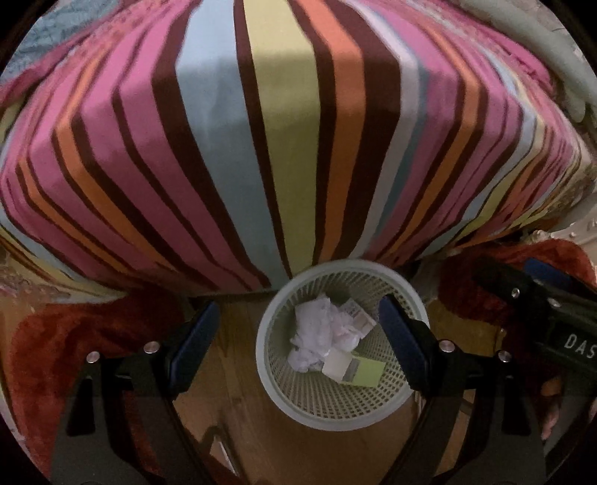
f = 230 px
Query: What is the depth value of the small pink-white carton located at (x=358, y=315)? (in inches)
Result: approximately 17 inches
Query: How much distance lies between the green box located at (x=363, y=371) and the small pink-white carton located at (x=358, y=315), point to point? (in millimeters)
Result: approximately 134 millimeters
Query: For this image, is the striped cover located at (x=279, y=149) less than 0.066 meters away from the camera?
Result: no
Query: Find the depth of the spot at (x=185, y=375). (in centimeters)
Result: approximately 7 centimeters
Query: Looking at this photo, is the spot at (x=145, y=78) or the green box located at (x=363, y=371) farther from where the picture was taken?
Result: the green box located at (x=363, y=371)
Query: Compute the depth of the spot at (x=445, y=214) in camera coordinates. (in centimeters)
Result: approximately 23 centimeters
